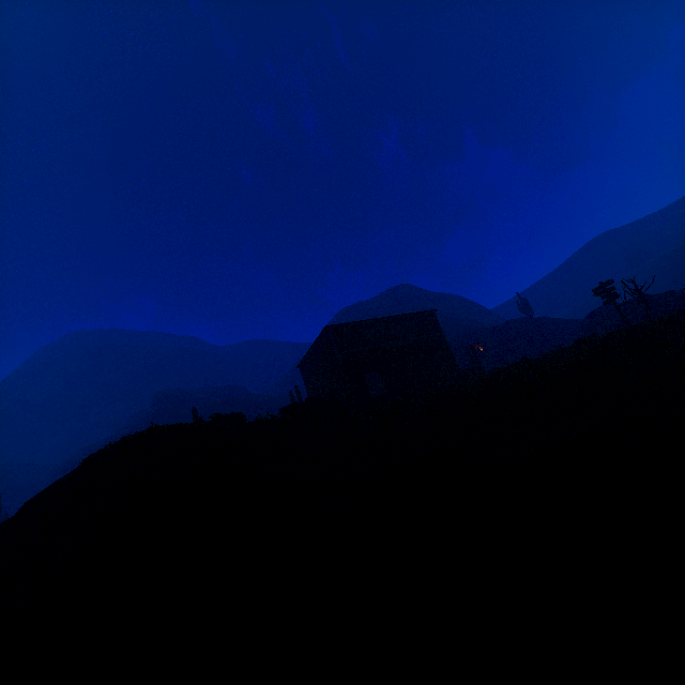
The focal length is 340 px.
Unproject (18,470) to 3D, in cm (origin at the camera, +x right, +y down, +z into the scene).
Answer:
(-5323, 2103, 5631)

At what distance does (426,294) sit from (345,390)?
53.8m

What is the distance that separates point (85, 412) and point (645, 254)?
12165 centimetres

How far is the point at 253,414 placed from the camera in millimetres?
50281

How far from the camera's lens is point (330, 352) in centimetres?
2491

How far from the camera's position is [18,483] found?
177 feet

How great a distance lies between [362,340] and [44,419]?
8741 cm

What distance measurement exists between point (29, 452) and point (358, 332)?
267 feet

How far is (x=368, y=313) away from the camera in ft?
235

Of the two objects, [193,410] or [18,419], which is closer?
[193,410]

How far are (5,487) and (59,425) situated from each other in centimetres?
2402

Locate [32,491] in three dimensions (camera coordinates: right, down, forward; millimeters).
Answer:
(-47948, 23105, 53000)

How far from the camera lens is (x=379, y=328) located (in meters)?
26.3

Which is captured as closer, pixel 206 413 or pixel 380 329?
pixel 380 329

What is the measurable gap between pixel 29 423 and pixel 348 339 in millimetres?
87929

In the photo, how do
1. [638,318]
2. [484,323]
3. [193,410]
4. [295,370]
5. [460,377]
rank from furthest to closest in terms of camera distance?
[295,370] > [484,323] > [638,318] > [460,377] > [193,410]

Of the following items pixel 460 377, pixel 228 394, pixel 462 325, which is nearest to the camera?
pixel 460 377

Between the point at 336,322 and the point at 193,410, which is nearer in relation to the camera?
the point at 193,410

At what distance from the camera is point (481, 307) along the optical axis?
6994cm

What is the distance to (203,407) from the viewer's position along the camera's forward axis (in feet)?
172

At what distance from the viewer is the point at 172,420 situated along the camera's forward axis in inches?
2014

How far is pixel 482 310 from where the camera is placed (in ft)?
226

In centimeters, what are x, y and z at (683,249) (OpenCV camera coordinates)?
(5468, -1485, 5494)
